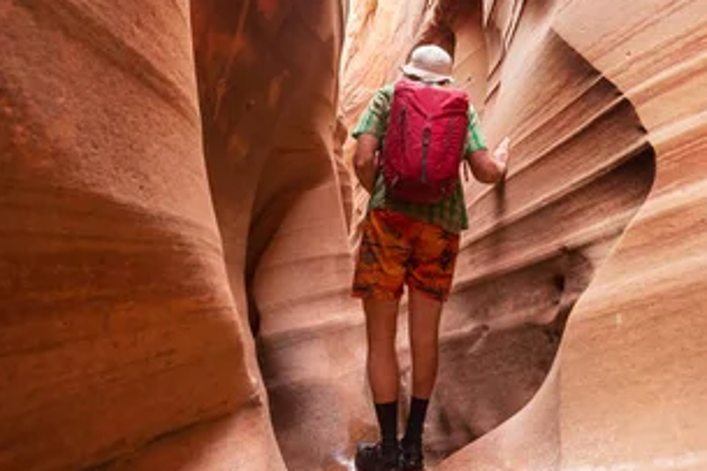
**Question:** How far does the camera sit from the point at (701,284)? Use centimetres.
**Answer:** approximately 231.4 centimetres

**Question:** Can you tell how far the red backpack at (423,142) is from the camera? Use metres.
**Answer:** approximately 3.027 metres

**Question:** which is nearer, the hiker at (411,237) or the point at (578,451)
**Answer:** the point at (578,451)

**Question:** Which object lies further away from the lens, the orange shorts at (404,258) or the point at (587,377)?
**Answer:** the orange shorts at (404,258)

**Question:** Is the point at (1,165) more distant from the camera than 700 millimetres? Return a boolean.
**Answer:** true

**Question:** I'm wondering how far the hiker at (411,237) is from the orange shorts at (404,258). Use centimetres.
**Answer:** approximately 9.4 centimetres

